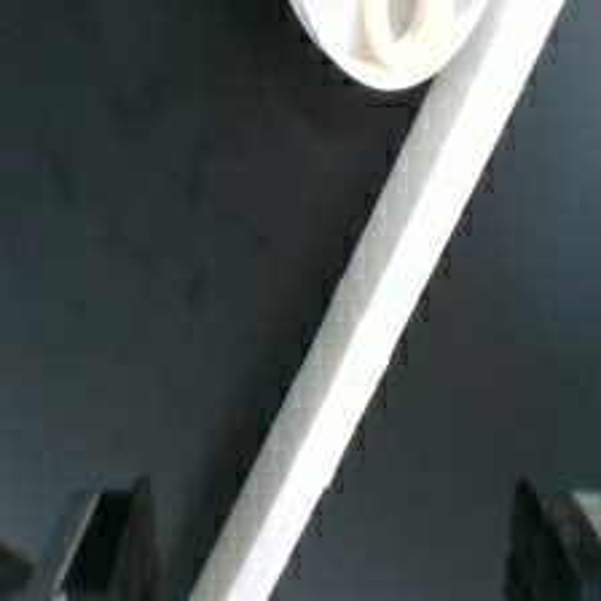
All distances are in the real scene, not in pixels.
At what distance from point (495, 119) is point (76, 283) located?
19.6cm

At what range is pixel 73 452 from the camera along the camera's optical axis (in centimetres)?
21.7

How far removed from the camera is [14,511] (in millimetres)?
217

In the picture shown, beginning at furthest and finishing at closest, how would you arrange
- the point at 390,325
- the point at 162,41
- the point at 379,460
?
the point at 379,460 > the point at 390,325 > the point at 162,41

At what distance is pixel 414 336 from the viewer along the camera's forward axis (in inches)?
9.77

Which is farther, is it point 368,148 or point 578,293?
point 578,293

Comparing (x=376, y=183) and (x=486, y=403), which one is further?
(x=486, y=403)

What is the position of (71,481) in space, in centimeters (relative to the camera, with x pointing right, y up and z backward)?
(-12.1, -5.4, -22.0)

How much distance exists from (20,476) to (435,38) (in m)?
0.229

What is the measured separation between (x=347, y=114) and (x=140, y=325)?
4.61 inches

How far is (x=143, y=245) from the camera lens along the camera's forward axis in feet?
0.657

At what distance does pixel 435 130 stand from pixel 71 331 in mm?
180

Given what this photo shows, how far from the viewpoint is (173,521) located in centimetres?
24.0

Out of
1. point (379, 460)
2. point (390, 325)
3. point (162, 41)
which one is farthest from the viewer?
point (379, 460)

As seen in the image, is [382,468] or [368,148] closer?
[368,148]

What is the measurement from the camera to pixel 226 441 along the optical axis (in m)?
0.235

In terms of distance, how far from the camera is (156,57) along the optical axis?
18.2 centimetres

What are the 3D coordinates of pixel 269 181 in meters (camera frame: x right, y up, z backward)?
(-0.017, 0.031, -0.207)

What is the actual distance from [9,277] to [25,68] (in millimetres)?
54

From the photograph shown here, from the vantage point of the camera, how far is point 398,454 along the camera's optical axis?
0.876 ft

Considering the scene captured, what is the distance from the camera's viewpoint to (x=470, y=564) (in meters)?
0.308

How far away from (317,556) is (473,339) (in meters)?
0.124

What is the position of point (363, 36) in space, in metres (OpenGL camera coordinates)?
(0.025, 0.062, -0.181)
